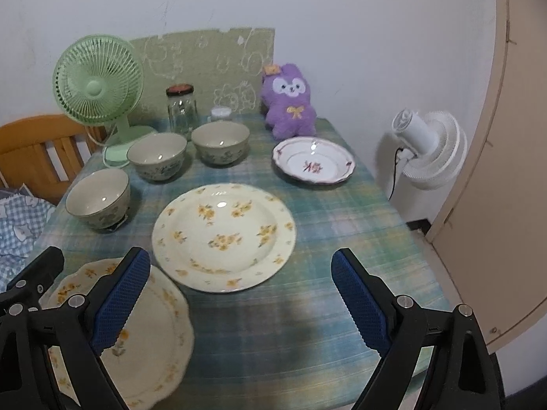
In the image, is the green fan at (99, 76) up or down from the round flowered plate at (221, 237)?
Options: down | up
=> up
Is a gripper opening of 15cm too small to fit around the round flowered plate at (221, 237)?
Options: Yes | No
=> Yes
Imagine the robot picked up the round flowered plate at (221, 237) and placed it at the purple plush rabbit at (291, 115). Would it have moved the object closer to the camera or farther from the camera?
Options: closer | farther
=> farther
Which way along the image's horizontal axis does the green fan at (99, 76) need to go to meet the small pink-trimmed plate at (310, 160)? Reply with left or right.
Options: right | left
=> right
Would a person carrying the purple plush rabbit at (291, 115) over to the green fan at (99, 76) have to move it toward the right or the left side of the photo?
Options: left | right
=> left
